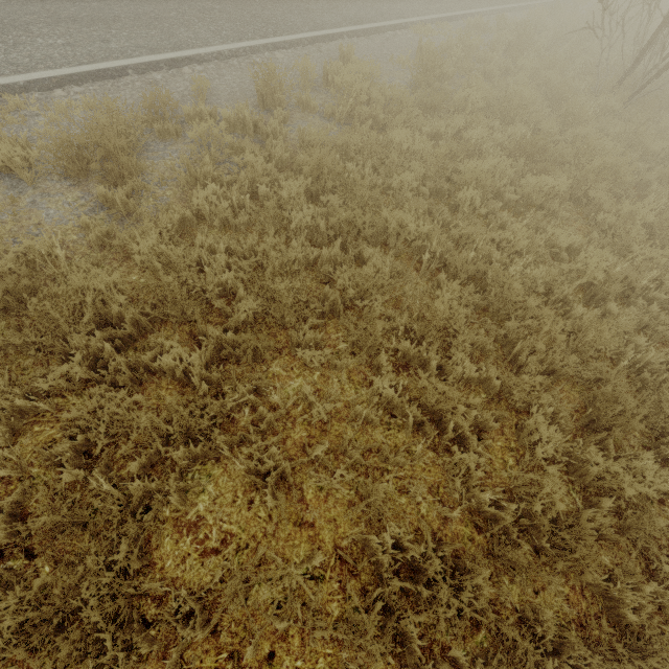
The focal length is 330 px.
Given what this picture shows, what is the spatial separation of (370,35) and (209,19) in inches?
173

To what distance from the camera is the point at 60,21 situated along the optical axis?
6605mm

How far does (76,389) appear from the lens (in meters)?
3.14

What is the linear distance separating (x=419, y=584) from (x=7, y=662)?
2755mm

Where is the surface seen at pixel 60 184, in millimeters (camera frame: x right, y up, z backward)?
(-3602, 1969, -4391)

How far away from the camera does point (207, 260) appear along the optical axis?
12.7 ft

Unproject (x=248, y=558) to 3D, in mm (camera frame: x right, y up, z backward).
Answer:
(-671, -1745, -2604)

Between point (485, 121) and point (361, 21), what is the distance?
6005mm

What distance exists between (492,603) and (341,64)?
9.50 m

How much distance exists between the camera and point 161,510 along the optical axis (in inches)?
105

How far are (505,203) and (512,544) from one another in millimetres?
5131

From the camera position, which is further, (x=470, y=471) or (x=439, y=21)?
(x=439, y=21)

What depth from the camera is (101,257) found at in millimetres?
4016

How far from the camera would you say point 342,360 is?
3.44 meters

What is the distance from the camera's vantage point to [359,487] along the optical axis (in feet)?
9.84

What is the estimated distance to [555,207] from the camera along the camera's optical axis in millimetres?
5629

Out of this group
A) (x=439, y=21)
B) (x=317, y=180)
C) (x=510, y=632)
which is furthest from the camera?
(x=439, y=21)

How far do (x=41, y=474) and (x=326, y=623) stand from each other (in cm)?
253

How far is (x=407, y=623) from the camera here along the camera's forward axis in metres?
2.28

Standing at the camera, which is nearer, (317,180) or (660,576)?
(660,576)

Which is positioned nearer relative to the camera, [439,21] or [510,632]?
[510,632]

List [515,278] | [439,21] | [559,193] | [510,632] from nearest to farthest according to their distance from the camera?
[510,632] → [515,278] → [559,193] → [439,21]

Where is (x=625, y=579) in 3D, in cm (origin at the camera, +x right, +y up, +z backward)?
(233, -196, -268)
